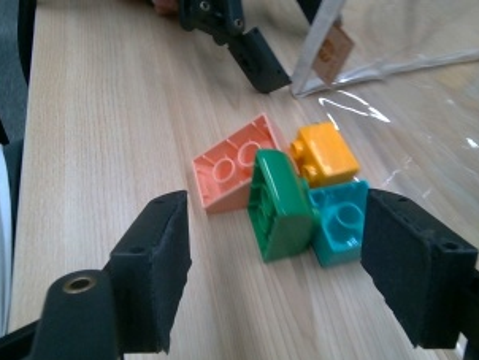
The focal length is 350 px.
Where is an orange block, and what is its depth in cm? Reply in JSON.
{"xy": [327, 164], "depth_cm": 16.1}
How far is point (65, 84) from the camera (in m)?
0.22
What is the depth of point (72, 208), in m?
0.17
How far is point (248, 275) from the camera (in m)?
0.16
